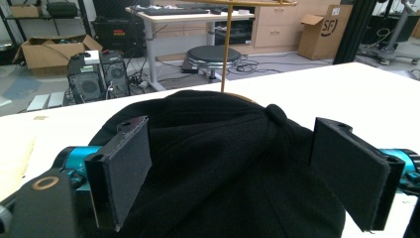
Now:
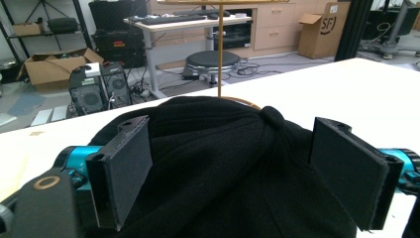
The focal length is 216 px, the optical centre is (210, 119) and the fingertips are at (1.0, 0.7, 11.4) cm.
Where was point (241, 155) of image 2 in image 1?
[245, 148]
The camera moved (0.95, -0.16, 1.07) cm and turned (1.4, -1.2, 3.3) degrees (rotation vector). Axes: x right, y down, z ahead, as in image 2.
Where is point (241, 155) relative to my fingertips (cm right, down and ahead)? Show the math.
Same point in image 1: (245, 148)
Lens distortion: small
Corrected for the turn = (245, 148) rotated by (-1.4, 1.2, -3.3) degrees = (252, 151)
Disparity in x = 252 - 241 = 11 px
Pixels from centre = 252 - 210 = 42 px
Depth = (focal length × move right - pixels from centre × move ahead) / disparity = (216 × 0.95 - 42 × 1.07) / 11 = (205.2 - 44.94) / 11 = 160.26 / 11 = 14.6 cm
Right of the camera = (x - centre x) × depth / focal length = (241 - 210) × 14.6 / 216 = 2.1 cm
Down from the camera = (y - centre y) × depth / focal length = (155 - 119) × 14.6 / 216 = 2.4 cm
From the fingertips = (right, down, depth) - fingertips = (2.1, 2.4, 14.6) - (1.0, 0.7, 11.4) = (1.1, 1.7, 3.2) cm
Between the fingers? no
